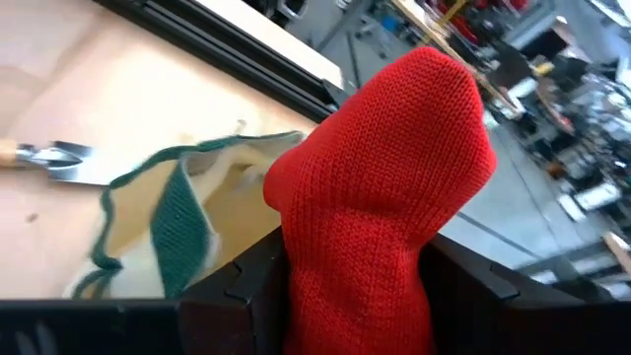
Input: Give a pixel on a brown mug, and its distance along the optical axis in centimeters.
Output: There isn't a brown mug in this view.
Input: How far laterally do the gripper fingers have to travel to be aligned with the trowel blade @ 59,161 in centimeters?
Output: Left 18.0 centimetres.
